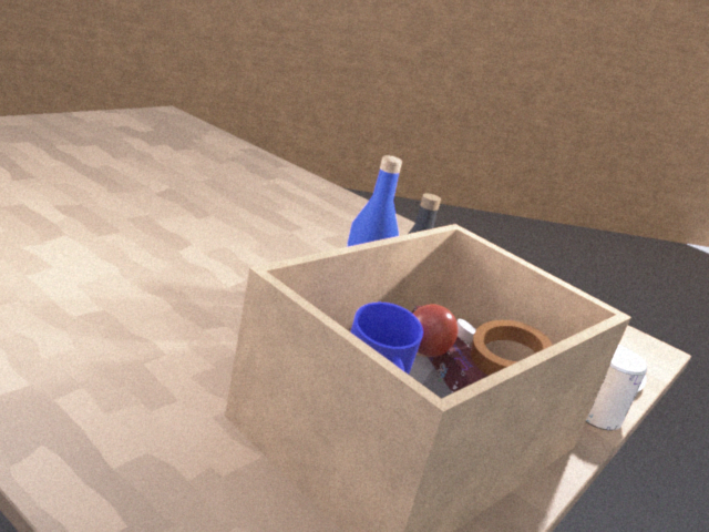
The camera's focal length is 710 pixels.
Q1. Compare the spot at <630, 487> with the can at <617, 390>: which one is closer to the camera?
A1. the can at <617, 390>

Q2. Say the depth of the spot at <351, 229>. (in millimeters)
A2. 1107 mm

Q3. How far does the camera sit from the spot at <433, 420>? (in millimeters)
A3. 669 mm

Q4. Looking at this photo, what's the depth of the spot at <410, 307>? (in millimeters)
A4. 1103 mm

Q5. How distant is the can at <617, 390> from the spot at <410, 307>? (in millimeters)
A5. 327 mm

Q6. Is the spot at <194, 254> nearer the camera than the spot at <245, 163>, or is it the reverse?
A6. the spot at <194, 254>

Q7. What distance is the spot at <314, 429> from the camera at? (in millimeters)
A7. 799 mm

